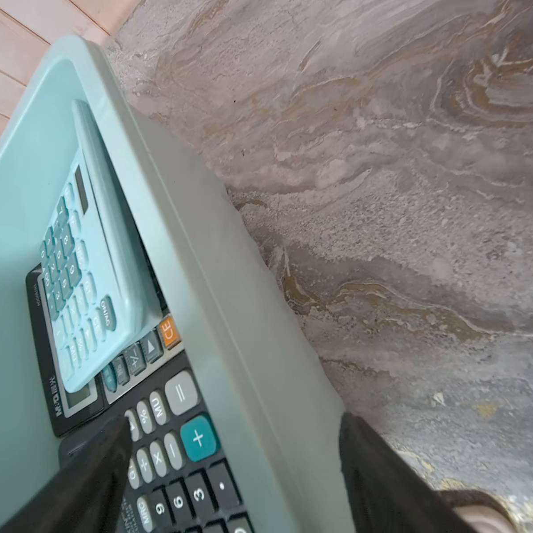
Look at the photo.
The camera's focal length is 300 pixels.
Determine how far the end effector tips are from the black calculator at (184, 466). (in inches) 3 in
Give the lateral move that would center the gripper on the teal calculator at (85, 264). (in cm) Left: 9 cm
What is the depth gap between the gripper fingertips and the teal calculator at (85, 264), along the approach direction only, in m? 0.10 m
